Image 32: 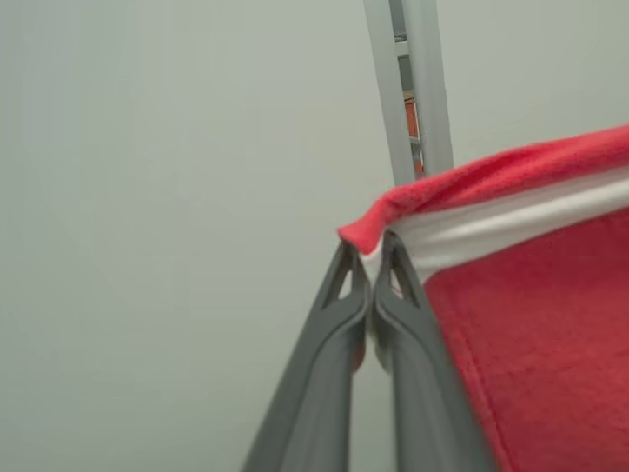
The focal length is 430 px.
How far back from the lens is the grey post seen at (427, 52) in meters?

0.493 metres

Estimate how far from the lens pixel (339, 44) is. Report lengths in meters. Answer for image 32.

0.469 metres

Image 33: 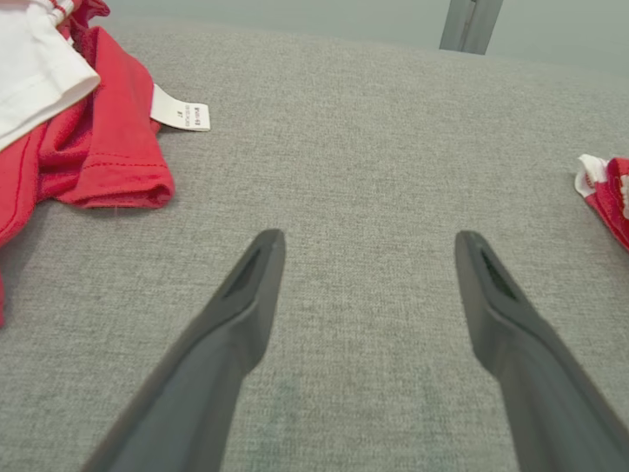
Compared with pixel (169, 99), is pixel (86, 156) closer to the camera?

Yes

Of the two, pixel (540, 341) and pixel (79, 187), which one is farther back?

Pixel (79, 187)

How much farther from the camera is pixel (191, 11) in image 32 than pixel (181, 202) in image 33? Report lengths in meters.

0.238 metres

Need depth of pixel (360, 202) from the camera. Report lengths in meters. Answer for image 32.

0.522 metres

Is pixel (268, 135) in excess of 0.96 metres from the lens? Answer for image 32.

No

